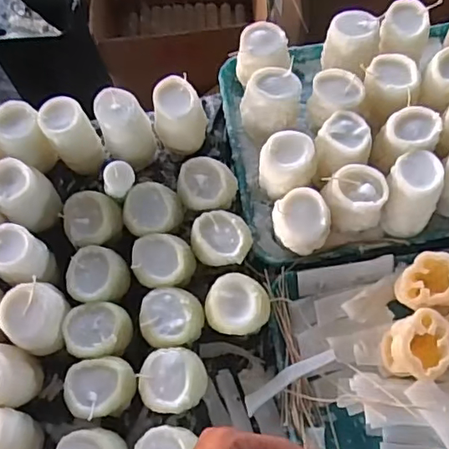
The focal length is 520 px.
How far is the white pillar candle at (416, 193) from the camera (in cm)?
66.0
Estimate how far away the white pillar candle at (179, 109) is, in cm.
71.9
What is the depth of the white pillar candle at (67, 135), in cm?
71.8
